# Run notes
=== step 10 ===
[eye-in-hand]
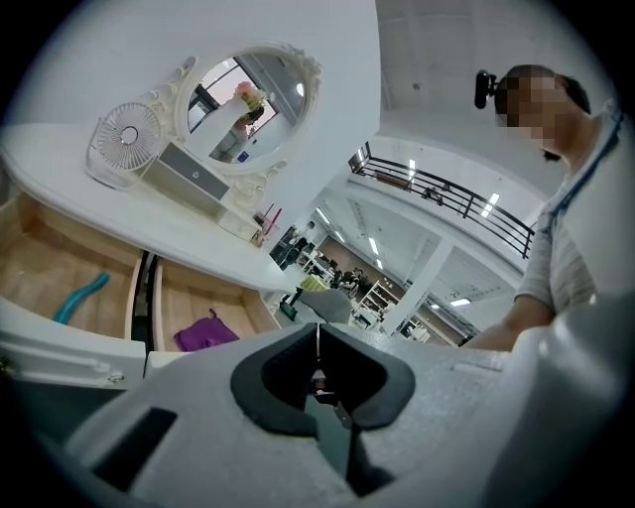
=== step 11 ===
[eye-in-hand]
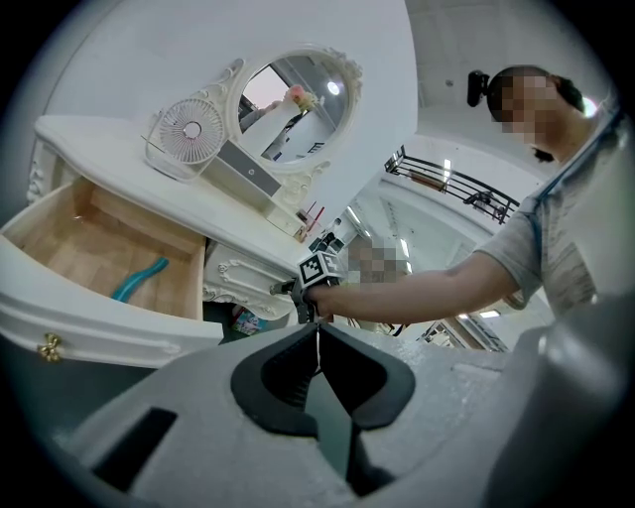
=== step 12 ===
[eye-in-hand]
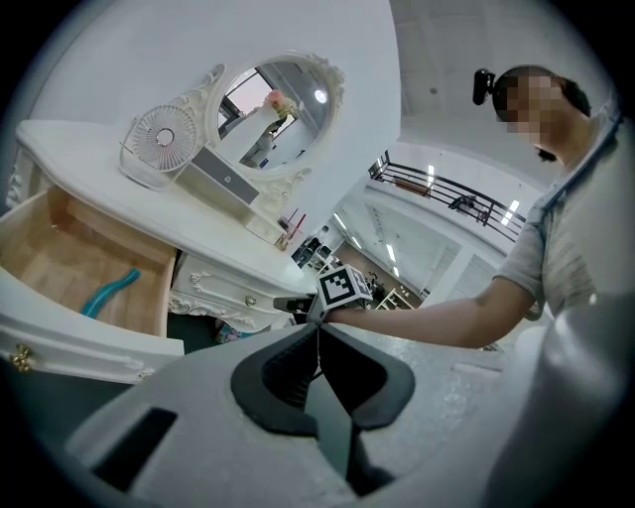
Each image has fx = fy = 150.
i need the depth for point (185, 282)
Roughly 11 in

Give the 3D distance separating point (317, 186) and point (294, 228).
Roughly 12 in

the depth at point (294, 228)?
Roughly 28 in

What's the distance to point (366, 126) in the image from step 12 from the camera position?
Roughly 30 in

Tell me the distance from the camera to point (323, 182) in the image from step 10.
Roughly 38 in

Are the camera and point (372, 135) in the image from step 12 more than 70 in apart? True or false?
False

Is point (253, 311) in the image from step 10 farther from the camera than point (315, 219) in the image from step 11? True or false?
False

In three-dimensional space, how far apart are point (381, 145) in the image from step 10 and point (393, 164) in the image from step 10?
Roughly 36 in

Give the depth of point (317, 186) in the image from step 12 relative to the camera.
Roughly 32 in

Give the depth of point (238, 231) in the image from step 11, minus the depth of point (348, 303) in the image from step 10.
-36 in

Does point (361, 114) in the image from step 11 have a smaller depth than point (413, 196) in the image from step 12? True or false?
True

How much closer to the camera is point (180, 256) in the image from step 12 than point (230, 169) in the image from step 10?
10 in

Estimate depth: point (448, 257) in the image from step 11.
Roughly 120 in

